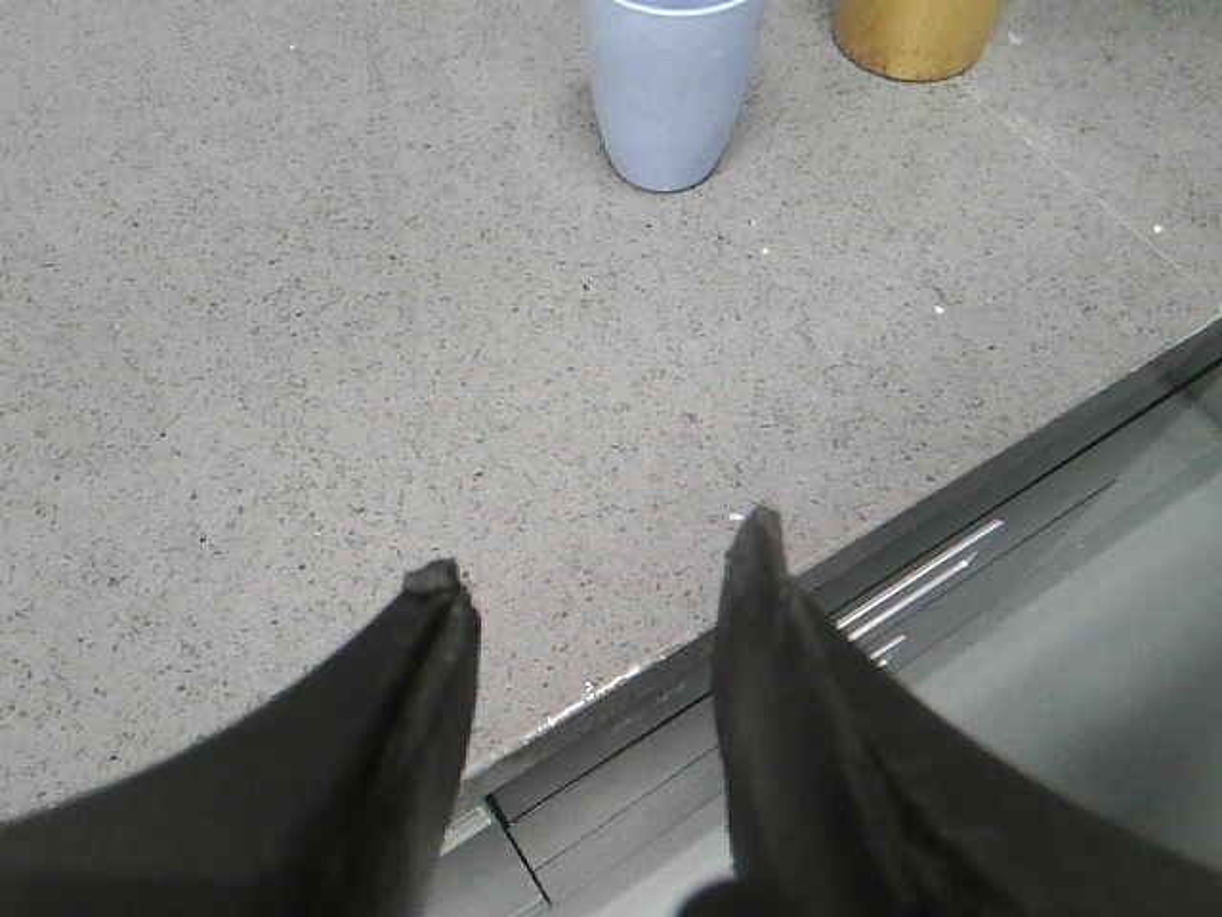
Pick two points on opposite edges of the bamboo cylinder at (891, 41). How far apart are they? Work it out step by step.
Actual span: about 7.3 cm
Edge pixels: (837, 41), (986, 41)
Span in the image = 986 - 837 = 149 px
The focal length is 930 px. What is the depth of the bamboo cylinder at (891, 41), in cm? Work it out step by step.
Depth = focal length * actual span / span in the image = 930 * 7.3 / 149 = 45.6 cm
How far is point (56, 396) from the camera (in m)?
0.390
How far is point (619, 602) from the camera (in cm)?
34.0
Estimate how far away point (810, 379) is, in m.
0.391
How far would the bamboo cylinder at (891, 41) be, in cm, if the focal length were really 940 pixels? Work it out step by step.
Depth = focal length * actual span / span in the image = 940 * 7.3 / 149 = 46.1 cm
